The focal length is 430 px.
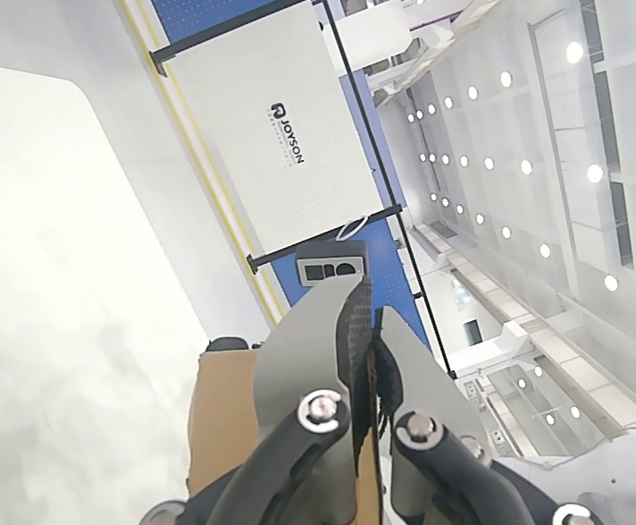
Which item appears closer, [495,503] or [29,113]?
[495,503]

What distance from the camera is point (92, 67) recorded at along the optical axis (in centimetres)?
212.9

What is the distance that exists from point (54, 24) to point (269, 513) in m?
2.364

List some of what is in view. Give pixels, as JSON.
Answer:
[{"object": "cardboard", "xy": [363, 495]}]

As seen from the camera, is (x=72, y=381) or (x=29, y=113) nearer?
(x=72, y=381)

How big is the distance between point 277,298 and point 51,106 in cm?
295.3

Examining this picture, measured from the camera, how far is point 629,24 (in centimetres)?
419.6

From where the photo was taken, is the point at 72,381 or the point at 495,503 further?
the point at 72,381

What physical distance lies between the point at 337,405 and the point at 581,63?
6318 millimetres

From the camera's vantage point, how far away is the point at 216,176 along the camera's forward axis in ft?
10.555

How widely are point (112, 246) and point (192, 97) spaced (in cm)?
282.9

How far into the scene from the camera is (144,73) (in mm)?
2746

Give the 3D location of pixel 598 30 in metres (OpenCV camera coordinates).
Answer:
(3.149, -2.644, 4.658)

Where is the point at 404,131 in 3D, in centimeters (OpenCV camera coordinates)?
(165.3, -248.6, 834.3)

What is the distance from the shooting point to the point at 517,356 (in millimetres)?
6570

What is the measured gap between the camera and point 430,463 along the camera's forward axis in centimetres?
7.5

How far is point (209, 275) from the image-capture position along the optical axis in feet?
8.291

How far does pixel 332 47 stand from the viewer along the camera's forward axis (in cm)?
309.6
